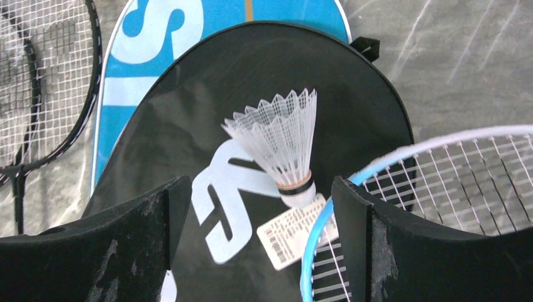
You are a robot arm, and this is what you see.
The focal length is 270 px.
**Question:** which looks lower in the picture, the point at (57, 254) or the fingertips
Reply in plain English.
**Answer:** The point at (57, 254) is lower in the picture.

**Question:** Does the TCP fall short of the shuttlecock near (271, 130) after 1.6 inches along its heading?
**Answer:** No

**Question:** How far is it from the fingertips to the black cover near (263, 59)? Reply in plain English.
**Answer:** 4.1 inches away.

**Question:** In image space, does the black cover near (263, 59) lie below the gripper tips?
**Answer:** No.

